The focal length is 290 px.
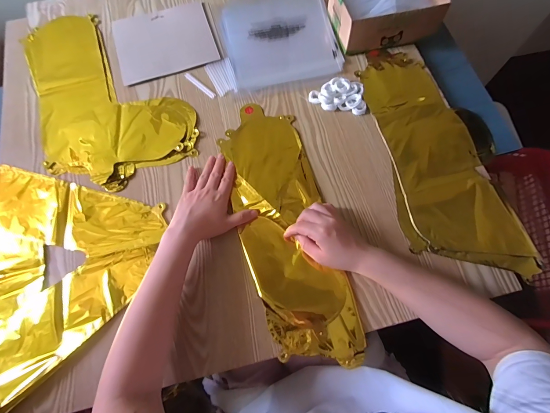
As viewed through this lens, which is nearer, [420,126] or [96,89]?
[420,126]

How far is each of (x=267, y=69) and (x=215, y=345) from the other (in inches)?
19.53

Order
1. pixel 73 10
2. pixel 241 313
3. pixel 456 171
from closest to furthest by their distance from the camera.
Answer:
pixel 241 313 < pixel 456 171 < pixel 73 10

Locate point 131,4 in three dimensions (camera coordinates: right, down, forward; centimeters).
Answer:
(-31.6, -44.5, 63.3)

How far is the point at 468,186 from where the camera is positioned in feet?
1.520

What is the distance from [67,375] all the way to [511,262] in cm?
65.3

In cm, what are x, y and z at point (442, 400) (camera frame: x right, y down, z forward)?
(18.9, 22.0, 32.5)

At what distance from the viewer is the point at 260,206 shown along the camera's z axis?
46.2cm

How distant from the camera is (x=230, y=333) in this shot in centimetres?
40.6

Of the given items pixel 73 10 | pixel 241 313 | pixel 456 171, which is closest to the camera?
pixel 241 313

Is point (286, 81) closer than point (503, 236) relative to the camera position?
No

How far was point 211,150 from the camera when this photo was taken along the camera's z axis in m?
0.506

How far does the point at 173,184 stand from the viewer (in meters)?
0.489

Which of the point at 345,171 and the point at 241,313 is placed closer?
the point at 241,313

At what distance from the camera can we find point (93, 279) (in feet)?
1.427

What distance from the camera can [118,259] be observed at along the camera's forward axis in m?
0.448

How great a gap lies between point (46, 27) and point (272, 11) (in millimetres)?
485

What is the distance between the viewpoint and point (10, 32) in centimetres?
61.4

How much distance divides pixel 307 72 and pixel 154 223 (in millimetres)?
395

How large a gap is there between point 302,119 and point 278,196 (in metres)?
0.158

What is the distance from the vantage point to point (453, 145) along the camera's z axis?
0.496 m

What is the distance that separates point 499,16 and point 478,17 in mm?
81

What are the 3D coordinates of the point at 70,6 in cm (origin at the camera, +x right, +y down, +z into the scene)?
(-45.6, -44.6, 64.1)
